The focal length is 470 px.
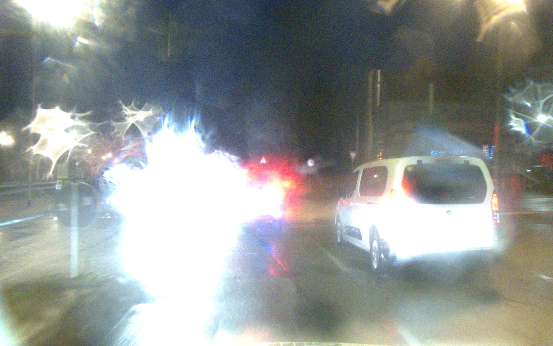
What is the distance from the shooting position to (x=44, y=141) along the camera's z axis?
1126 inches

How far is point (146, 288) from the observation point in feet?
22.5

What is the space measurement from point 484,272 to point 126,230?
1180 cm

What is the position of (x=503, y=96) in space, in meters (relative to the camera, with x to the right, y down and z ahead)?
(7.75, -2.45, 16.22)

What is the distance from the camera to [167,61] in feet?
45.7

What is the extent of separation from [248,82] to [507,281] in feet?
116

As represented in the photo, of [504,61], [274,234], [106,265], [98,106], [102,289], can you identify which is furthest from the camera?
[98,106]

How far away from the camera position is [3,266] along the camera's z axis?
8600 millimetres

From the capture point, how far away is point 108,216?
19.9 ft

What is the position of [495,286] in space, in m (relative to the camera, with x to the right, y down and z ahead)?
(2.91, 1.50, 6.32)

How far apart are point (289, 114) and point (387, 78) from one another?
1297 centimetres

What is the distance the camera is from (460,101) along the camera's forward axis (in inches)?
1691

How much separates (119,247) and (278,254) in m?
4.02

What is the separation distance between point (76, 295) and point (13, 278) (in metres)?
2.69

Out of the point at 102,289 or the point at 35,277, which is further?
the point at 35,277

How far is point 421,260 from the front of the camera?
20.5ft

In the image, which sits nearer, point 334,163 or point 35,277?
point 35,277

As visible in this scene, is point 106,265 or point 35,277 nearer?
point 35,277

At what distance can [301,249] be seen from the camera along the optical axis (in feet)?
35.7

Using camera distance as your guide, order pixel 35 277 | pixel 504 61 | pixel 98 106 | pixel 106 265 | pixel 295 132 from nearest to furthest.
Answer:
pixel 35 277, pixel 106 265, pixel 504 61, pixel 295 132, pixel 98 106

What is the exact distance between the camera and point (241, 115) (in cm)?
3619

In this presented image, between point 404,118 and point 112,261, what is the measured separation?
36.6 meters

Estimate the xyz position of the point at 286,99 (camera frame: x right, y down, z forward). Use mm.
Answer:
(485, -6303, 43278)
